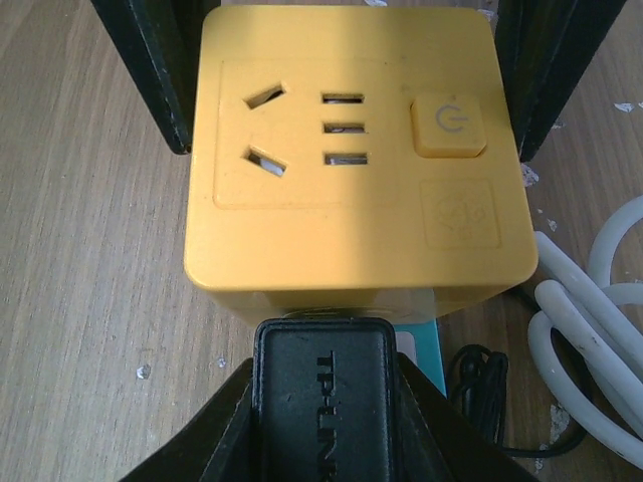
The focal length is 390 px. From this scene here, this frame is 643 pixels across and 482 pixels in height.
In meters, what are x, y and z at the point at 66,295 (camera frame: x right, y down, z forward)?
(-0.097, 0.020, 0.147)

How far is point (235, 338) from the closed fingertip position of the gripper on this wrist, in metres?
0.061

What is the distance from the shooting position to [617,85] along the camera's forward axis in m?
0.197

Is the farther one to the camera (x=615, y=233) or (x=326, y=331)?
(x=615, y=233)

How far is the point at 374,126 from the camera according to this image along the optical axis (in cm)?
7.1

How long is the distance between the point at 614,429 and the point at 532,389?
30 millimetres

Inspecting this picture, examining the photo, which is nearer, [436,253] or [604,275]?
[436,253]

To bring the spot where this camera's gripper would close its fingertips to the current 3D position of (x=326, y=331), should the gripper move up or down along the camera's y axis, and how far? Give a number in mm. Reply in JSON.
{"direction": "up", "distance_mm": 17}

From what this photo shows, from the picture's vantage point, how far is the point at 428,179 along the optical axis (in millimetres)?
68

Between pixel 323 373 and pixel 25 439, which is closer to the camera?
pixel 323 373

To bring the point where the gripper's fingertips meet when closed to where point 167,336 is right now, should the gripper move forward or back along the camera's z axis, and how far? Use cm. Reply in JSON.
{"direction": "forward", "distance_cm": 4.9}

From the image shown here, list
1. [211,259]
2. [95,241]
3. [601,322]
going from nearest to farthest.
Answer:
[211,259] < [601,322] < [95,241]

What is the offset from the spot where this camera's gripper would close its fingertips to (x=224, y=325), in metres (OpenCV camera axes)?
(-0.038, -0.002, 0.052)

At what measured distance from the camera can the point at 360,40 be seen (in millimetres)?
76

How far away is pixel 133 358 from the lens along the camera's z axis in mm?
142

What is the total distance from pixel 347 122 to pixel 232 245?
30mm

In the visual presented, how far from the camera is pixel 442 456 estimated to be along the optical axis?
2.02 inches

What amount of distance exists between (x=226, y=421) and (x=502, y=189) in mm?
60

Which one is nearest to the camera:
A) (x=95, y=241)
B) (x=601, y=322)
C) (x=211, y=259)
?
(x=211, y=259)

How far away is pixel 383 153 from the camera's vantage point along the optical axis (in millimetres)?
70

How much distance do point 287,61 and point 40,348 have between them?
13.7cm

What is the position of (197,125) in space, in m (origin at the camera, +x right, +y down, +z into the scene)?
(-0.023, -0.021, 0.071)

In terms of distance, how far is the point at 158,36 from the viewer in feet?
0.221

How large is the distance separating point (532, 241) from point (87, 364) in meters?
0.148

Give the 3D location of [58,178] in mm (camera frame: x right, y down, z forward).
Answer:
(-110, -27, 162)

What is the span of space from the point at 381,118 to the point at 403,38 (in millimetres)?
19

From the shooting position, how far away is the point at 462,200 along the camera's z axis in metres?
0.068
